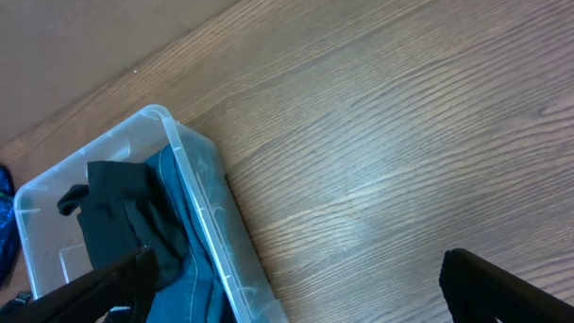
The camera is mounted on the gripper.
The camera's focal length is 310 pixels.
1. What's the horizontal offset of the black garment @ (126, 219) from the tool tip in this view? A rough figure will do.
23 cm left
2. What side-to-side motion aligns the claw with the denim @ (192, 300)? A rough figure will do.
15 cm left
3. Tell me the along-axis distance from the gripper's tips to the denim @ (192, 300). A rough figure will do.
About 22 cm
4. Which vertical adjustment, up or down in the camera picture, aims the jaws straight at the denim @ (192, 300)?
Down
5. How far forward of the tool tip is the black garment @ (126, 219), along the tool axis? A rough figure will do.
About 25 cm
